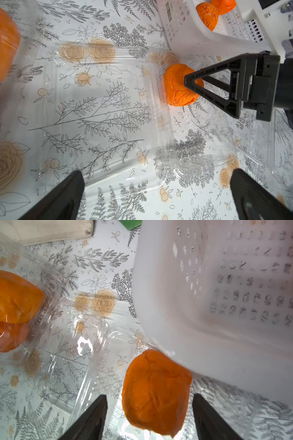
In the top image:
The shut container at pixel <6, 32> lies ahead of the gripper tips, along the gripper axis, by 6.9 cm.
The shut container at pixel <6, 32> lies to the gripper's left.
